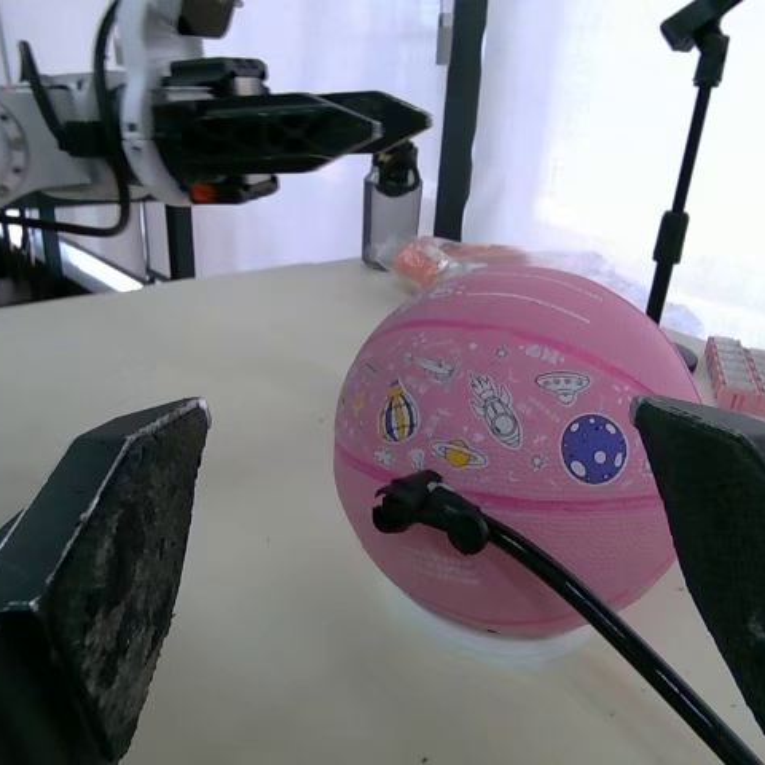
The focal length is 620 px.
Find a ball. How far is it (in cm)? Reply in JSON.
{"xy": [512, 448], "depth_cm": 23.3}
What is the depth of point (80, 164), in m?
0.304
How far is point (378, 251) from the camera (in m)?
0.908
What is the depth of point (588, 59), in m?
0.863
